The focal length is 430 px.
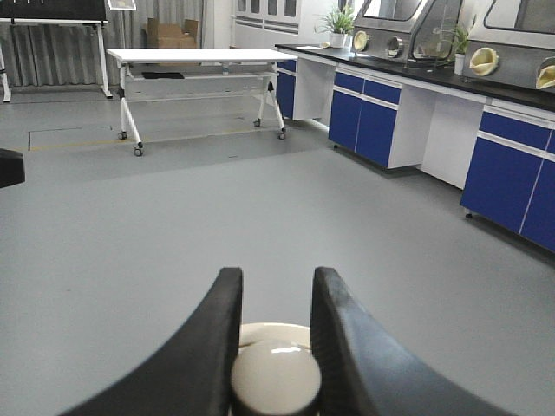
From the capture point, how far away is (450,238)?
2345 mm

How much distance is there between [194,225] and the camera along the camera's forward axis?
2.359m

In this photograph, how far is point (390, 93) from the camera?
9.674 ft

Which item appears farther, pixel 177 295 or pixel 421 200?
pixel 421 200

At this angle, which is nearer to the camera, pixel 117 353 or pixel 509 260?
pixel 117 353

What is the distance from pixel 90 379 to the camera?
54.61 inches

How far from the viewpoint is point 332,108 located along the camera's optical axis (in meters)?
3.585

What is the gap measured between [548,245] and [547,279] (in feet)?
0.659

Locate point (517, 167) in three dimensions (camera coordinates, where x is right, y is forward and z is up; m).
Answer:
(1.244, 2.219, 0.134)

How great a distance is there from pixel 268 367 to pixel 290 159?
3.331m

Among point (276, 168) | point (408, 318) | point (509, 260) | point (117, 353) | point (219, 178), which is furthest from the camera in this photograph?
point (276, 168)

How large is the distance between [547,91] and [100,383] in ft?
7.742

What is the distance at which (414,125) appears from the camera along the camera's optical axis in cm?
304.0

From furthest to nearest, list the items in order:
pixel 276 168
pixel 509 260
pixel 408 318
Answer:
pixel 276 168, pixel 509 260, pixel 408 318

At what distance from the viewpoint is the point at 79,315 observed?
1.671 meters

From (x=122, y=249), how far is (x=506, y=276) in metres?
1.834

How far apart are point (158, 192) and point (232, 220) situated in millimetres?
609

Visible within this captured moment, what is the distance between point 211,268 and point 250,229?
425mm

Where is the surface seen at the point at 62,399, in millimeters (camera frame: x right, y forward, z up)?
(-640, 1314, -621)

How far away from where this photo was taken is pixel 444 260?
2.135 metres

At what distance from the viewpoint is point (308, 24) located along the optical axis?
430.6cm

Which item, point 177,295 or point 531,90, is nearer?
point 177,295

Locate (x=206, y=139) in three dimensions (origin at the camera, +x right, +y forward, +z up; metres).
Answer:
(-0.593, 3.774, 0.474)
